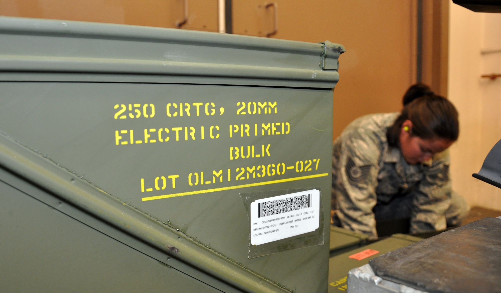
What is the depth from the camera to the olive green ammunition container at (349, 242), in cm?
114.8
